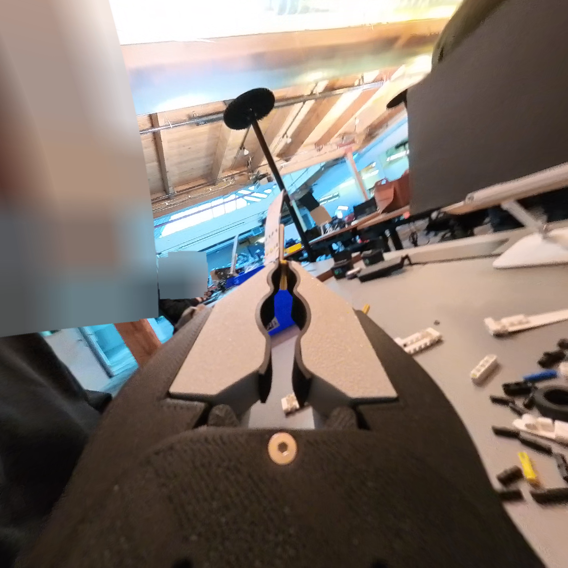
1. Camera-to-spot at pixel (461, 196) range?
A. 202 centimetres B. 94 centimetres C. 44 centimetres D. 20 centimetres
C
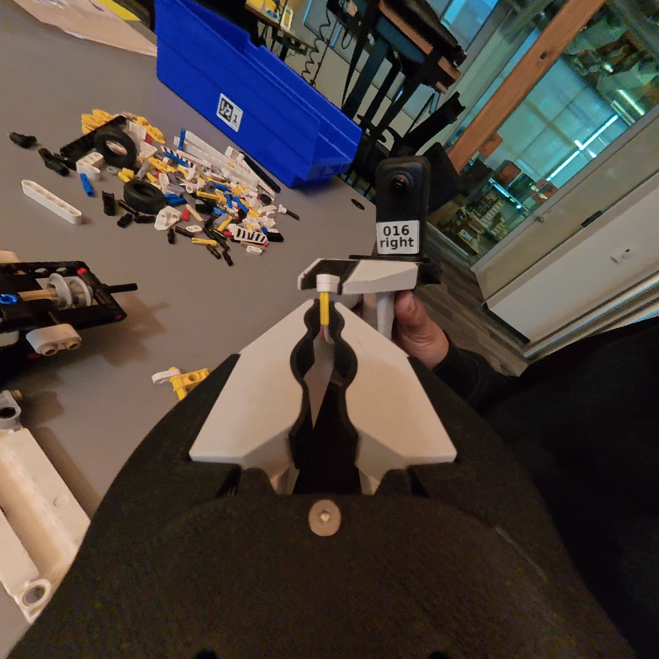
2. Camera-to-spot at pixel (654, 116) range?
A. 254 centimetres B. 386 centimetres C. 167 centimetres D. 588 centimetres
A
